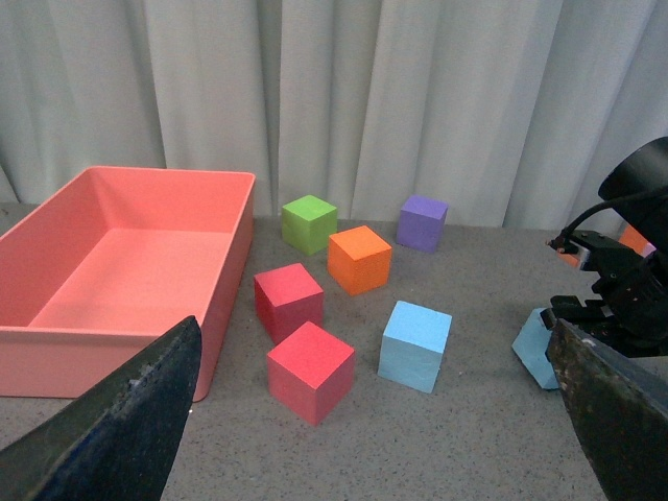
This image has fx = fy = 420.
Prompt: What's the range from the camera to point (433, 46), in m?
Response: ~0.566m

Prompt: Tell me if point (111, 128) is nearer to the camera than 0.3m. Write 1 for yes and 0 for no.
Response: 0

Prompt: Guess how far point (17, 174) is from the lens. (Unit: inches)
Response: ~27.2in

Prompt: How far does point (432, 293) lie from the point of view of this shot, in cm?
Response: ~56.4cm

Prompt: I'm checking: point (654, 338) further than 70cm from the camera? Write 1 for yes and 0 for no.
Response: 0

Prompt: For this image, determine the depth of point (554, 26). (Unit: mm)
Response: ~553mm

